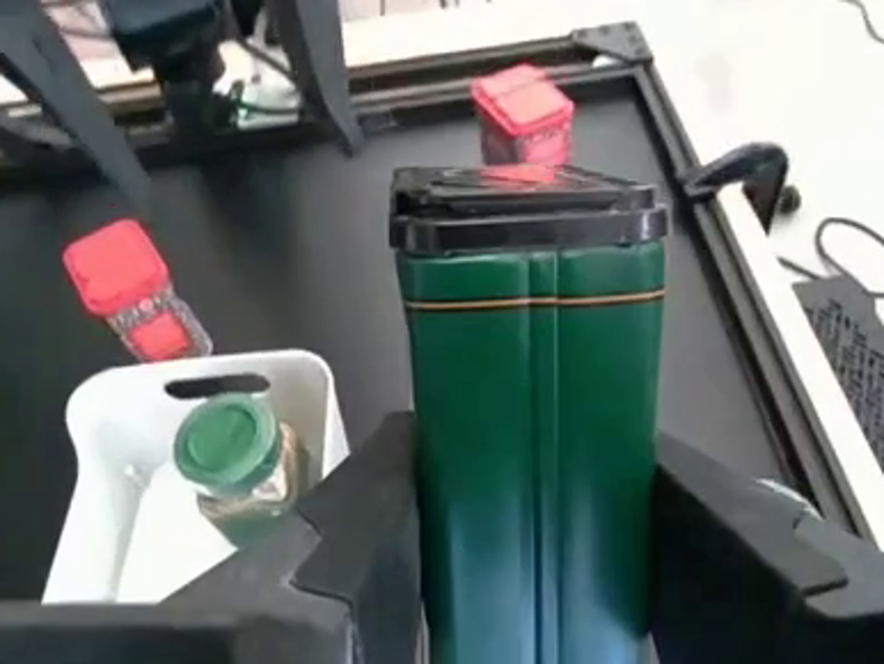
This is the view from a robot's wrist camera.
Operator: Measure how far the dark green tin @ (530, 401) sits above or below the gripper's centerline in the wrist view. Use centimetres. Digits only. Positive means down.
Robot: -1.8
